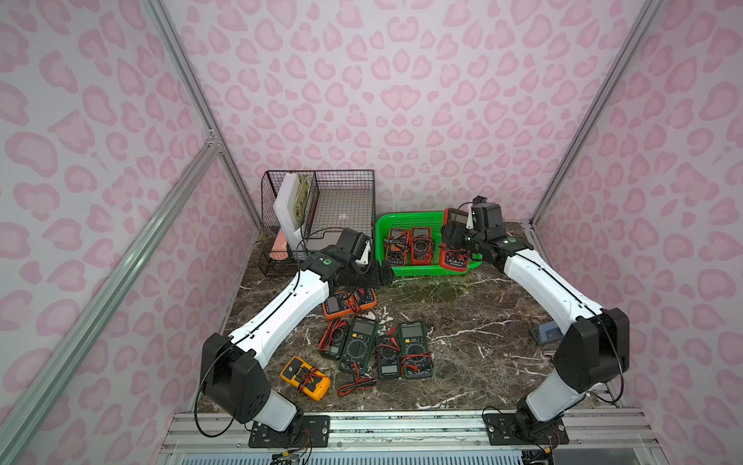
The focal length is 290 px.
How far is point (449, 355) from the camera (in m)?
0.88
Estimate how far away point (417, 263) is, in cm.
105.5
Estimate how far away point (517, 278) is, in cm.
58.7
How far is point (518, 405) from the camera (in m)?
0.69
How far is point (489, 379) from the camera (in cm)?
83.2
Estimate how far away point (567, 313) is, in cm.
47.7
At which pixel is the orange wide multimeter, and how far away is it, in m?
(341, 303), 0.945 m
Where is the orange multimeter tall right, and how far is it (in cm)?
(397, 242), 109.8 cm
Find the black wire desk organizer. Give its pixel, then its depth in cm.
(302, 212), 100.0 cm
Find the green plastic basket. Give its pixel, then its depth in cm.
(384, 221), 114.0 cm
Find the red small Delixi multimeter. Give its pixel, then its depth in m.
(422, 245), 1.081 m
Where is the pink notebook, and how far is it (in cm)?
(280, 252), 105.2 cm
